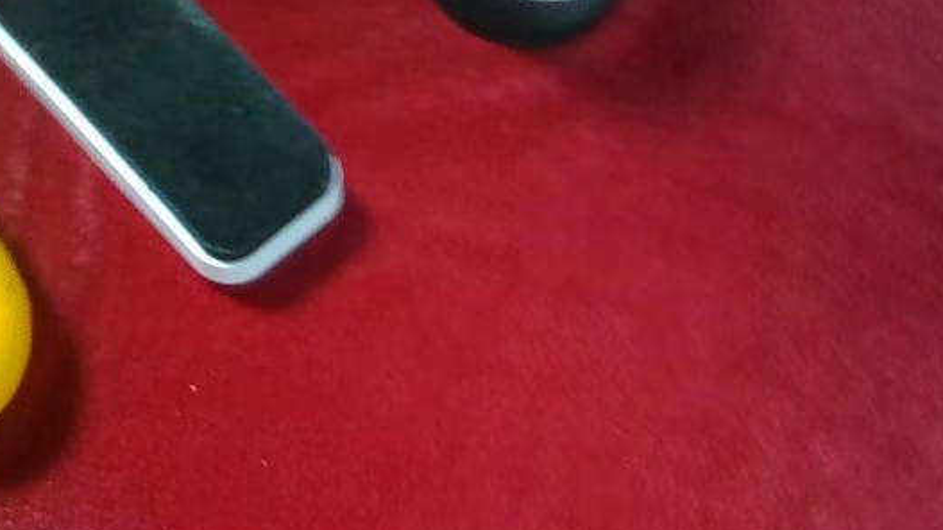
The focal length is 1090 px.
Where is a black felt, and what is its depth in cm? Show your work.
Position in the image: (199, 122)
Opposite edges: (105, 133), (219, 30)
Size in pixels = √((219 − 105)² + (133 − 30)²) = 154 px
Real size ≈ 5.1 cm
Depth = focal length × real size / size in pixels = 1090 × 5.1 / 154 = 36.1 cm
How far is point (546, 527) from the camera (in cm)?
36.9
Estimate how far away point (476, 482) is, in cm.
36.9
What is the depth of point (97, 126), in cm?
34.9
